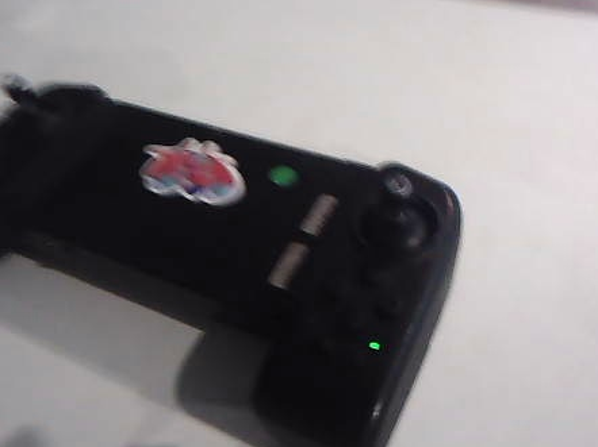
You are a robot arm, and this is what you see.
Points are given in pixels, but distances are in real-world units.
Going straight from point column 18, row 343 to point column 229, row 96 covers 16.5 cm.
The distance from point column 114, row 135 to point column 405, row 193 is 14.0 cm.
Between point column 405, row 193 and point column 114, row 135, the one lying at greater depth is point column 114, row 135.
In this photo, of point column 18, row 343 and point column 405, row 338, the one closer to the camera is point column 405, row 338.
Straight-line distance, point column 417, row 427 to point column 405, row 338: 4.0 cm.
